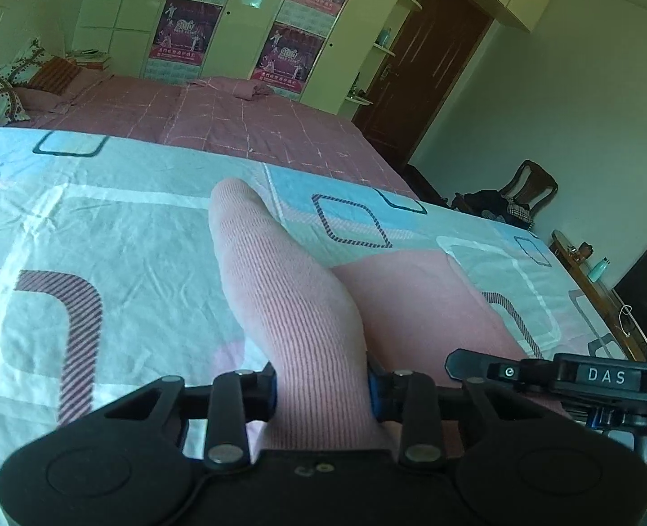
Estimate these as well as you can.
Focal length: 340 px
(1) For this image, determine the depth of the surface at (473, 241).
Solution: 0.610 meters.
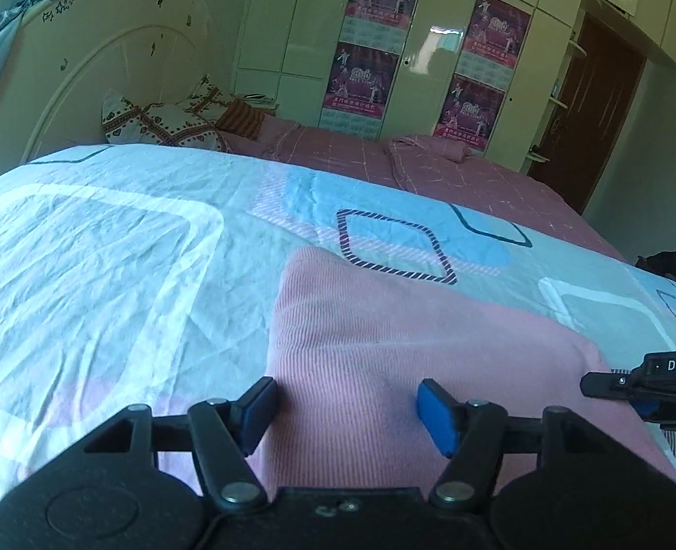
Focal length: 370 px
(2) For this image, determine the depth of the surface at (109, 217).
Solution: 0.253 meters.
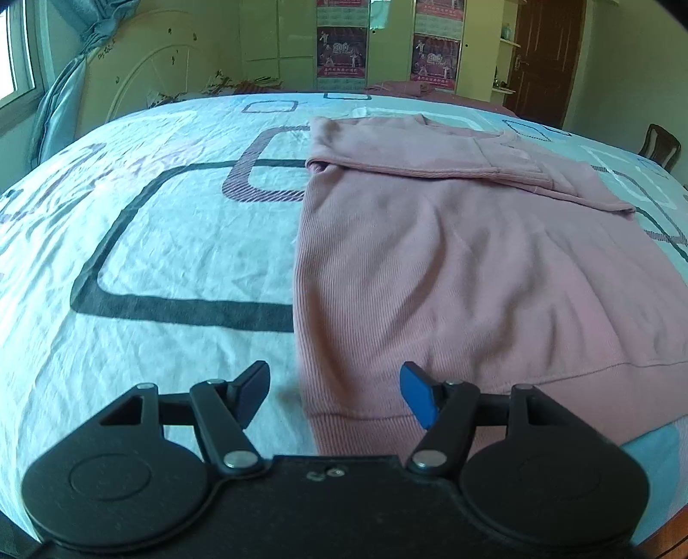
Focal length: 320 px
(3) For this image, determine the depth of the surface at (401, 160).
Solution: 0.356 meters.
